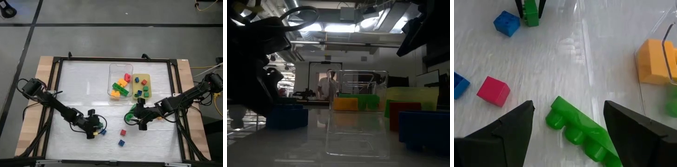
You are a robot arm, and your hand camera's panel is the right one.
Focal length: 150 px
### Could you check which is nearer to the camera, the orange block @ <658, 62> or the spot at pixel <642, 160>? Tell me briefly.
The spot at pixel <642, 160>.

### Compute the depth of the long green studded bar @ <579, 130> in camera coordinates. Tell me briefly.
192mm, roughly.

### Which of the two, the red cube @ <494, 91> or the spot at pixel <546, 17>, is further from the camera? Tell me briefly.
the spot at pixel <546, 17>

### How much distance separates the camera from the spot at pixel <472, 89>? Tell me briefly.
Estimated at 220mm.

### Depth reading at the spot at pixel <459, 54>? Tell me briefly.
Estimated at 238mm.

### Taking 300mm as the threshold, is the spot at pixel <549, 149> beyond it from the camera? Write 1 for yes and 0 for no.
0

